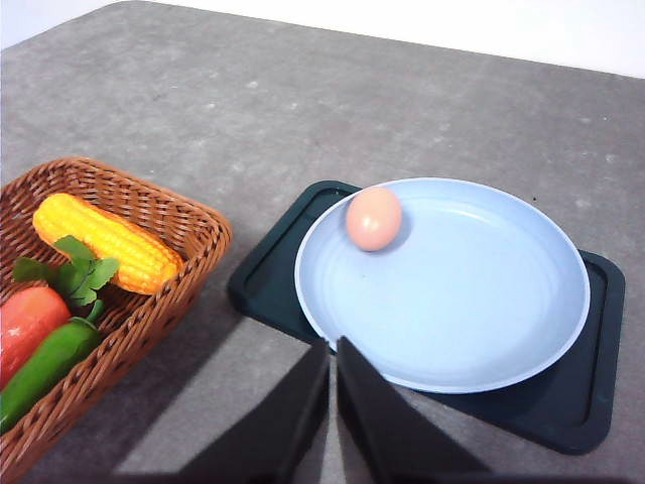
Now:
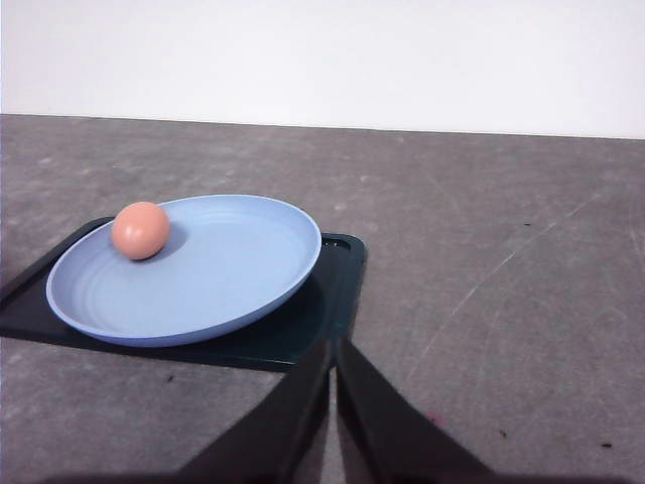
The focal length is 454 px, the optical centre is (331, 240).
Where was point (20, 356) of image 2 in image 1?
[271, 347]
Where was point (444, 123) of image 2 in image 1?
out of view
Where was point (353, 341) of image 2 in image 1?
[612, 418]
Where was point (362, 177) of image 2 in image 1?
[608, 157]
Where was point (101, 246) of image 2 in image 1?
[332, 227]
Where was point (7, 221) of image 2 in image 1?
[230, 165]
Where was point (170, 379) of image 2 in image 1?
hidden
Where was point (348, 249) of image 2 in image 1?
[603, 279]
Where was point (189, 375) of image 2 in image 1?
[434, 416]
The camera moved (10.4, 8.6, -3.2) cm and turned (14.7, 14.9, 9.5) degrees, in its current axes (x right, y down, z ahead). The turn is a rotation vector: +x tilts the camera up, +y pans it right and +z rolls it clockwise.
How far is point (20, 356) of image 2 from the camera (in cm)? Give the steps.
In image 1: (271, 347)
Lens distortion: small
With the camera's turn undone = (271, 347) rotated by (-14.7, -14.9, -9.5) degrees = (163, 516)
Shift in y = 516 − 356 = 160 px
Pixels from centre = 516 − 240 = 276 px
Depth = (focal length × move down − pixels from centre × move ahead) / shift = (454 × 8.6 − 276 × (-3.2)) / 160 = (3904.4 − (-883.2)) / 160 = 4787.6 / 160 = 29.9 cm
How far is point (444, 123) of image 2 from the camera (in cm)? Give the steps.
In image 1: out of view, so can't triangulate
Depth by eye ≈ 69.7 cm
